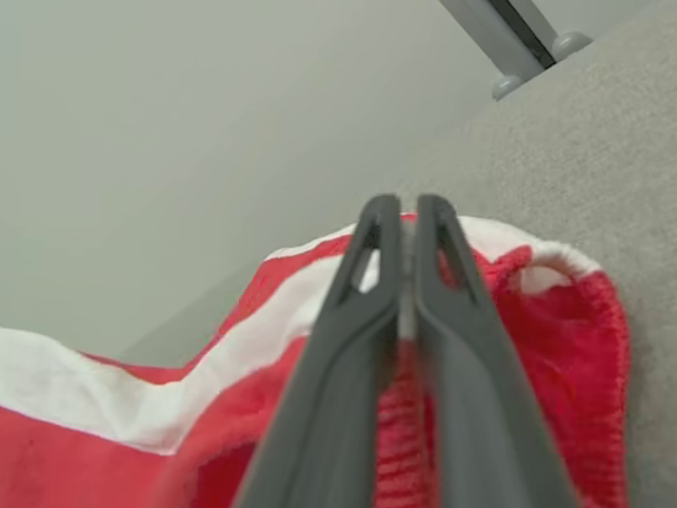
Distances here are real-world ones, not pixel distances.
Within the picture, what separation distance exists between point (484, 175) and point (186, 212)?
0.61m

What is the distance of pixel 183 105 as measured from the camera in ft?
2.38

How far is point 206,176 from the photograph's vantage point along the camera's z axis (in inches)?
31.14

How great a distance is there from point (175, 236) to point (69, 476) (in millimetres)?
675

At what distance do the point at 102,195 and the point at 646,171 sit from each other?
770 millimetres

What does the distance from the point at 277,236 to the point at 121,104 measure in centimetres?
25.2

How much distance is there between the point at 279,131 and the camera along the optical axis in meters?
0.72

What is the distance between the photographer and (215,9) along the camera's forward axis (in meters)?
0.64

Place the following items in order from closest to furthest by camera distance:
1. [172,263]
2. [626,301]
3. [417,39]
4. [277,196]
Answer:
[626,301], [417,39], [277,196], [172,263]

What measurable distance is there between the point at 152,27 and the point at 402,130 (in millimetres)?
295

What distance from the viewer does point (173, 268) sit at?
919 millimetres

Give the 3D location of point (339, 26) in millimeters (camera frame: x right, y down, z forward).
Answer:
(1, -238, 622)

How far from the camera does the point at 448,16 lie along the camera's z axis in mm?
592

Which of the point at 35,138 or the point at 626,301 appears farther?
the point at 35,138

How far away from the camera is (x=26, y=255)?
0.96 metres

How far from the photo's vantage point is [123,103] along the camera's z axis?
2.428ft

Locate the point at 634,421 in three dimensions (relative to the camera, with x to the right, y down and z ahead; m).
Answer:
(0.075, 0.043, 0.153)

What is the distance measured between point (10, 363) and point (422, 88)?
50.7 cm

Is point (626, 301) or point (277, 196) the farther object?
point (277, 196)

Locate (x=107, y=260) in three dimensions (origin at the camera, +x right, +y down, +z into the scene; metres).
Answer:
(-0.332, 0.006, 0.935)

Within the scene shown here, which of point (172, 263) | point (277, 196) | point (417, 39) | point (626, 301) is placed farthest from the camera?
point (172, 263)

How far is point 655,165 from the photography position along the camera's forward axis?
0.20 m

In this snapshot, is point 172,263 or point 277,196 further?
point 172,263
